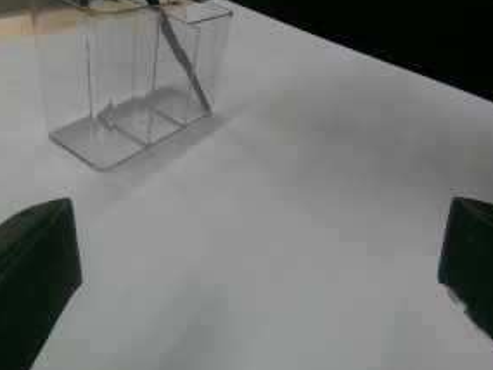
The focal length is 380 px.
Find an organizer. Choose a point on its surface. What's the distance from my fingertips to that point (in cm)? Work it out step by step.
Where the fingertips would meet: at (253, 211), depth: about 11.4 cm
Organizer: at (130, 54), depth: about 21.0 cm
Forward = object depth - fingertip depth = 21.0 - 11.4 = 9.6 cm
Right of the fingertips: about -6.1 cm
Down from the fingertips: about -8.2 cm
Distance = sqrt(forward^2 + right^2 + down^2) = sqrt(9.6^2 + (-6.1)^2 + (-8.2)^2) = 14.0 cm
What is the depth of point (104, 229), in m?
0.21
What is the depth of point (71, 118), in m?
0.23
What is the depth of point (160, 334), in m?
0.17
